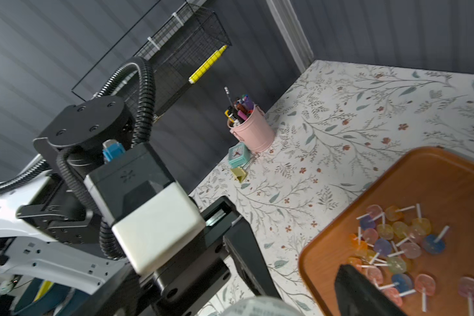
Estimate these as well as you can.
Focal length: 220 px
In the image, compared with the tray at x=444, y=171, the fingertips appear lower.
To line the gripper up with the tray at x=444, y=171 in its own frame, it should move 31.5 centimeters right and 8.6 centimeters down.
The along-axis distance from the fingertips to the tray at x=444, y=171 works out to 23.2 centimeters.
